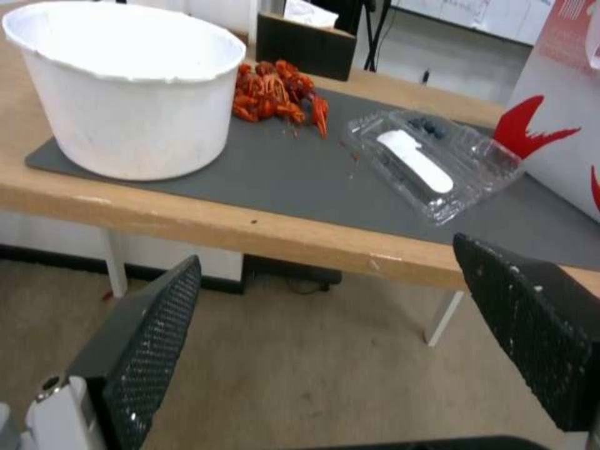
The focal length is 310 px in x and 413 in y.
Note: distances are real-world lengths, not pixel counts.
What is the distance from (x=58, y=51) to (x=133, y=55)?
0.095m

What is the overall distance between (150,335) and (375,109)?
0.624 m

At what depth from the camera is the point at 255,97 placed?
1.538 ft

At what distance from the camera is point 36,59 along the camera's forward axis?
0.251 m

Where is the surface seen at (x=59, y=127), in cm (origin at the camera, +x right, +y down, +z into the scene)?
(-23.4, -7.4, 29.3)

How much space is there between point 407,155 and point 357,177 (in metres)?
0.081

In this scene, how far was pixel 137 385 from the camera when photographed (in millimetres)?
78

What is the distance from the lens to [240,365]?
1.055m

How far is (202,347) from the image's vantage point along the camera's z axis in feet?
3.524

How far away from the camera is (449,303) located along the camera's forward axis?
117.2 cm

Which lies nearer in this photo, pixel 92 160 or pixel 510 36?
pixel 92 160

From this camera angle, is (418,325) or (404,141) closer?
(404,141)

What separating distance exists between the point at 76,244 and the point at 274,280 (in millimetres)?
772

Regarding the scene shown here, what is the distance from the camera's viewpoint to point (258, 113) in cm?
46.6

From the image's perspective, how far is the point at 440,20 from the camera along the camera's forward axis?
2503mm

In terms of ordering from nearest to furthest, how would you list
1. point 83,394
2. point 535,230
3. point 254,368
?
1. point 83,394
2. point 535,230
3. point 254,368

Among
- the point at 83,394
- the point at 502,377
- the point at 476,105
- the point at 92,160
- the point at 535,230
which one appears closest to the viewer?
the point at 83,394

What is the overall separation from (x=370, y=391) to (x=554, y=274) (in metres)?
1.116

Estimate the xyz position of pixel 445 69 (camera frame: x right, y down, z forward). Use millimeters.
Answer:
(1424, -1165, 2969)

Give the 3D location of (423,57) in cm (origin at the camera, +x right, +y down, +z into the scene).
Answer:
(118.3, -122.4, 290.4)

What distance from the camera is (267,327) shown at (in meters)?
1.179

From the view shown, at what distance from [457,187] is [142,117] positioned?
0.375 metres
